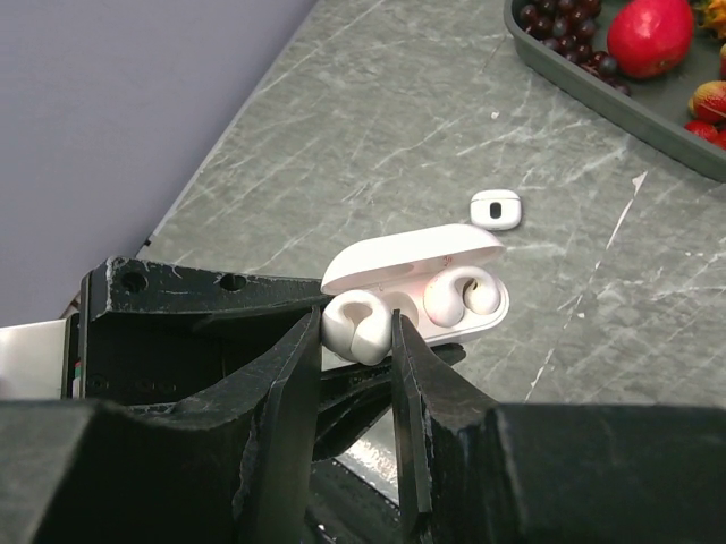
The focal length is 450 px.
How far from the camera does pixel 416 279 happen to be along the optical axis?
157 millimetres

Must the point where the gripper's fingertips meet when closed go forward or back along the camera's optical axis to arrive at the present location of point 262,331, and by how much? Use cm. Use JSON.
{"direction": "forward", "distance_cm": 2.8}

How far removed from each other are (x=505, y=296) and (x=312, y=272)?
39.1cm

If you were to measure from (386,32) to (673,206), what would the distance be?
427 mm

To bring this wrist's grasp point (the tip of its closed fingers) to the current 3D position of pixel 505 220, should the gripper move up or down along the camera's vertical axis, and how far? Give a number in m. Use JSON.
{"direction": "up", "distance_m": 0.071}

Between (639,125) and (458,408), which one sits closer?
(458,408)

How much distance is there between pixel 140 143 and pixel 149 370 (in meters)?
0.515

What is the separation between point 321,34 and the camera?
0.647 meters

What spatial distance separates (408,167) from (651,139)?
0.863 ft

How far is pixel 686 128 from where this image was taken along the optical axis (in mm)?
446

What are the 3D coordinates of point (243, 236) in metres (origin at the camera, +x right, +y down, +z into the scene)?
(-0.164, -0.043, 0.573)

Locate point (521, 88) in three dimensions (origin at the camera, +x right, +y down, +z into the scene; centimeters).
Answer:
(18.3, -22.0, 54.1)

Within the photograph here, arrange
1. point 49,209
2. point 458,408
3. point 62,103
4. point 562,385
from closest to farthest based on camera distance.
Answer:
point 458,408 < point 562,385 < point 62,103 < point 49,209

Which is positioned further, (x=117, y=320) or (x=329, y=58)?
(x=329, y=58)

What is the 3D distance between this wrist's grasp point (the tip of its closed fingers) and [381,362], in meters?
0.018

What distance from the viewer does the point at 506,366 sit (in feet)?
1.476

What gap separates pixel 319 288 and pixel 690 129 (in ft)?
1.508

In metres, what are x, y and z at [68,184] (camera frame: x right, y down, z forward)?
(-0.356, -0.100, 0.520)

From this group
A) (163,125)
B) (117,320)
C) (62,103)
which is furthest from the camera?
(163,125)

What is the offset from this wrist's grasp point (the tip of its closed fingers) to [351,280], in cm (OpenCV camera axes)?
(-0.1, -1.5, 0.1)

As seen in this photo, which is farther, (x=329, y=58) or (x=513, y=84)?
(x=329, y=58)

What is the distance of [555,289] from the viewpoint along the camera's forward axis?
461mm

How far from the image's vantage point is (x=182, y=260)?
0.586 m

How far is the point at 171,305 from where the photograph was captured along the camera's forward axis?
151mm

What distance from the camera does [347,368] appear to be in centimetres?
15.8

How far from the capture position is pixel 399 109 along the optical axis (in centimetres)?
57.4
